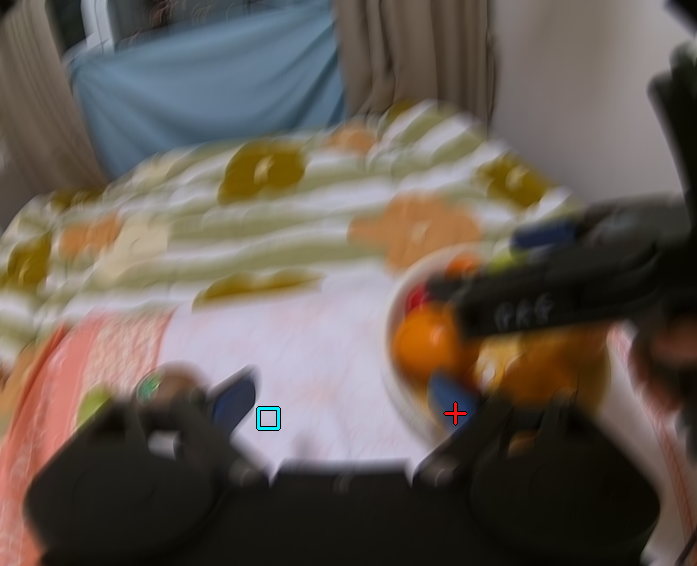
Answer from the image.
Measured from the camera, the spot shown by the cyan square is 9.1 inches away.
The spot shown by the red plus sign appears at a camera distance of 4.3 inches.
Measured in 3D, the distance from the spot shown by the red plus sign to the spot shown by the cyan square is 6.4 inches.
